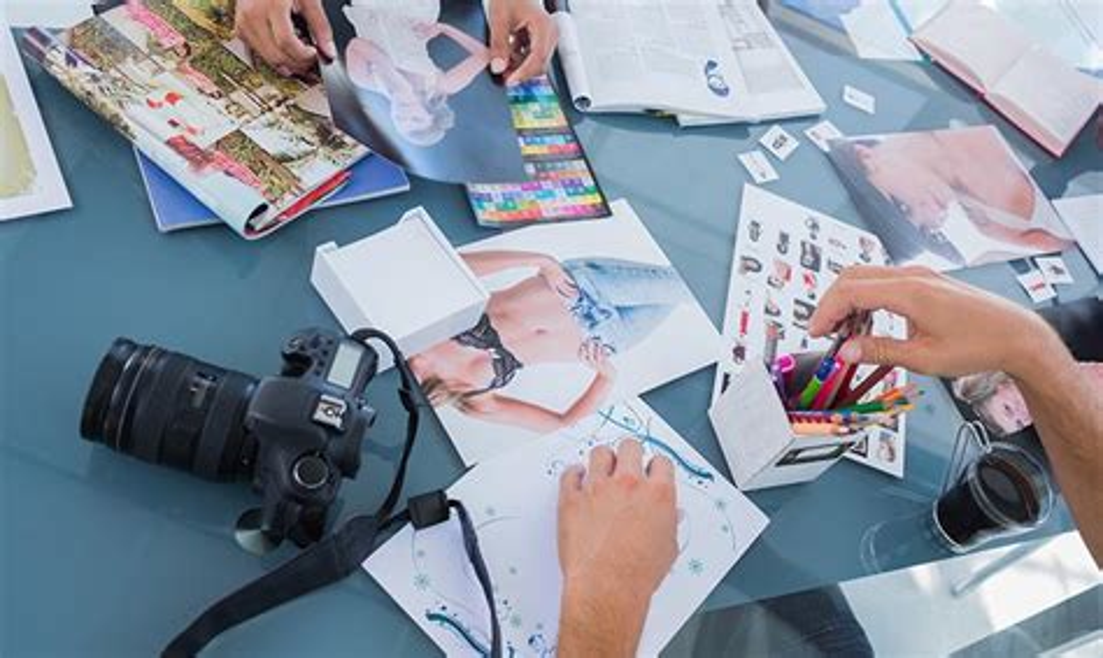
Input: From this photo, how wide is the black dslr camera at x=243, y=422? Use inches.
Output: 5.0
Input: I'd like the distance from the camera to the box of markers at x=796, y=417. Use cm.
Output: 117.3
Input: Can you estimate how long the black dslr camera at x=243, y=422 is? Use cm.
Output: 18.9
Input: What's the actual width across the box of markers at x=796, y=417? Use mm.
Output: 95
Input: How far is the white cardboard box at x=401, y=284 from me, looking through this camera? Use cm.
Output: 120.7
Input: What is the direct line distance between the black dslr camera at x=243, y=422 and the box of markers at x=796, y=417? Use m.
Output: 0.404
